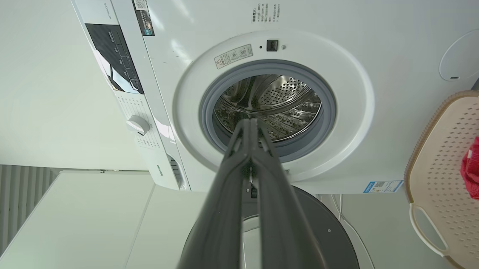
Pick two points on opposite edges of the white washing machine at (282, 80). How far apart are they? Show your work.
Real span ≈ 81.4 cm
Edge pixels: (106, 78), (473, 83)
Span in the image = √((473 − 106)² + (83 − 78)²) = 367 px
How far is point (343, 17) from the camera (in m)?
0.362
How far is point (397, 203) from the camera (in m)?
0.752
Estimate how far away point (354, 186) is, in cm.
68.4
